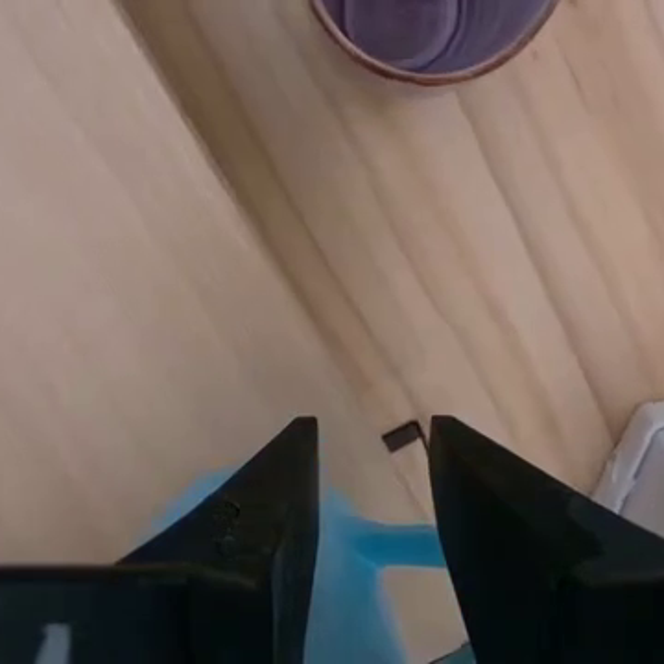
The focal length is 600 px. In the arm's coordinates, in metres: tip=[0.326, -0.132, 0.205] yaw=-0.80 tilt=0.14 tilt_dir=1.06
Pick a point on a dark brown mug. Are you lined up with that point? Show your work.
Dark brown mug: at (432, 43)
Where the gripper would land: (359, 282)
Gap right in the image ≈ 0.032 m
Gap up in the image ≈ 0.114 m
Image right, in the arm's axes = (cos(yaw), sin(yaw)) = (cos(-0.80), sin(-0.80)) = (0.697, -0.717)
Image up, in the arm's axes = (-sin(yaw), cos(yaw)) = (0.717, 0.697)
Move = gap right * image right + gap up * image up = 0.032 * (0.697, -0.717) + 0.114 * (0.717, 0.697) = (0.104, 0.057) m
Goal = tip + move = (0.326, -0.132) + (0.104, 0.057) = (0.430, -0.075) m
Distance to move = sqrt(0.104^2 + 0.057^2) = 0.119 m
Lined up (within 0.02 m)? 0.119 >= 0.02, so no
